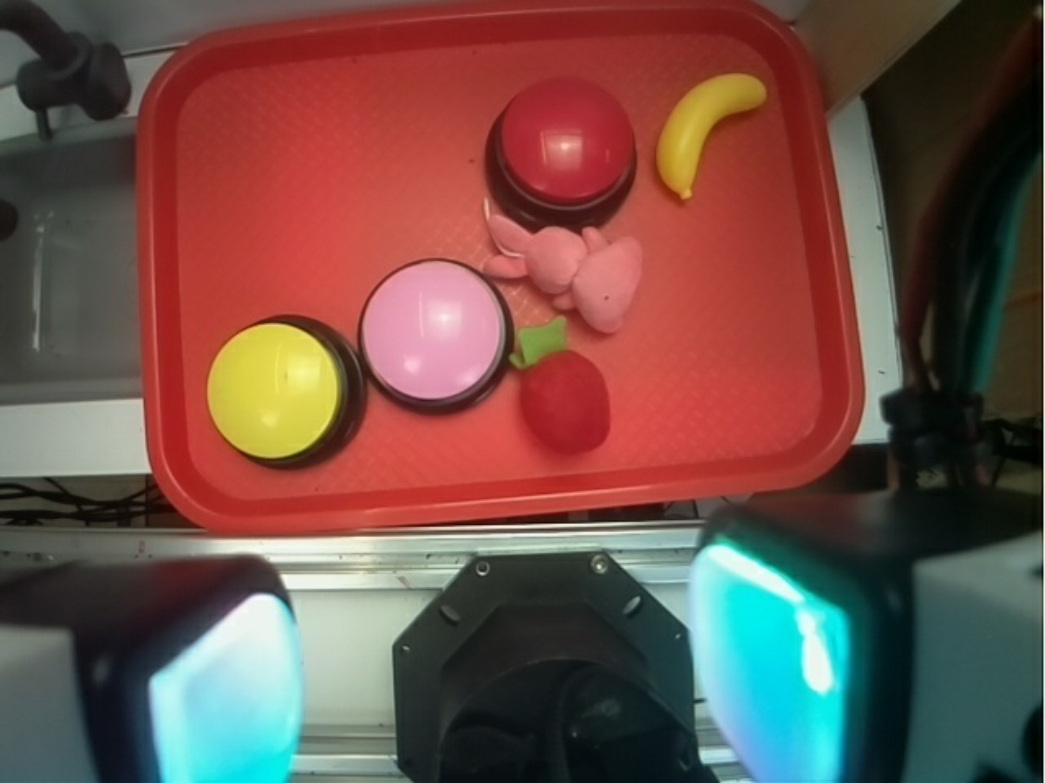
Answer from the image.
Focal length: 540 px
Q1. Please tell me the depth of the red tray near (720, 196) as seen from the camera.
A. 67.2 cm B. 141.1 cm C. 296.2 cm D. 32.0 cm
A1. D

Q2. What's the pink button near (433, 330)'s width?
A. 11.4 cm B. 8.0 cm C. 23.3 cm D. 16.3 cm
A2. B

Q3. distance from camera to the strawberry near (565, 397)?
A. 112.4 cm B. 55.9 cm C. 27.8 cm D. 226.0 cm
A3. C

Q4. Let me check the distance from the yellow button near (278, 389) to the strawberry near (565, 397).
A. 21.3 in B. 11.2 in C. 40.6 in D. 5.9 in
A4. D

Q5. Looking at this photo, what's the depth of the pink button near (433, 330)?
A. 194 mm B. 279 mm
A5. B

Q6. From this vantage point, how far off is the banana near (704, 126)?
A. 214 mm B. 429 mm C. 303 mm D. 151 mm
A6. C

